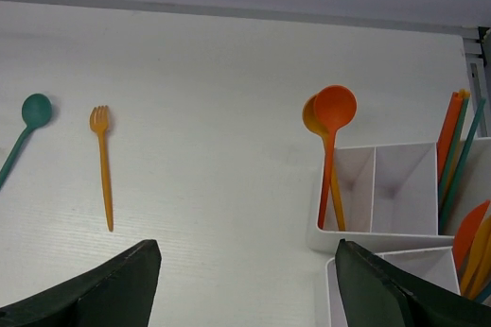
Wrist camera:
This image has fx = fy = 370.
Operator: Would the tool's pointing direction hit within 5 cm of the orange spoon at pixel (x=334, y=102)? Write 1 for yes and 0 for no.
Robot: 0
Operator: Teleop check — nudging the hand 10 cm forward, would it still be short of the organizer at pixel (x=388, y=182)? Write 1 for yes and 0 for no.
Robot: 1
Operator: What is the distance that the fingertips are from the teal spoon at pixel (x=37, y=111) (cm)?
Robot: 44.3 cm.
Operator: The organizer at pixel (x=388, y=182) — left of the gripper or not? Write 1 for yes and 0 for no.
Robot: 0
Operator: After going 15 cm forward, am I still short of the orange spoon at pixel (x=334, y=102)? Write 1 for yes and 0 for no.
Robot: 1
